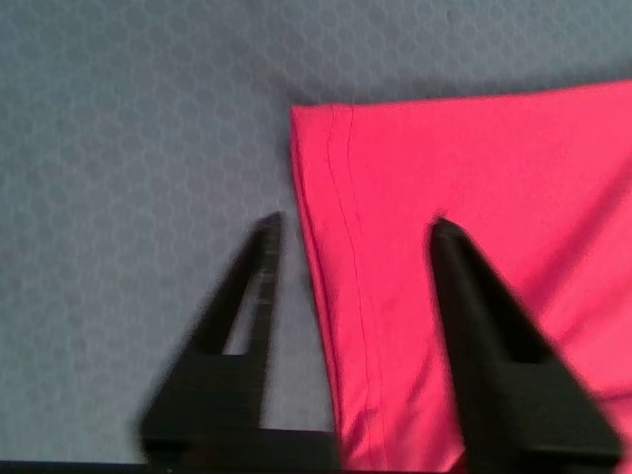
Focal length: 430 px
From the viewpoint of this photo, the spot at column 106, row 61 is 143 mm away.
The estimated depth of the spot at column 105, row 264 from the camera is 155 mm.
Depth comparison of the spot at column 459, row 202 and the spot at column 246, row 41: the farther is the spot at column 459, row 202.
The spot at column 360, row 446 sits deeper in the scene than the spot at column 437, row 77, by 28 mm.
The camera sees the spot at column 631, row 50 at a depth of 194 mm.
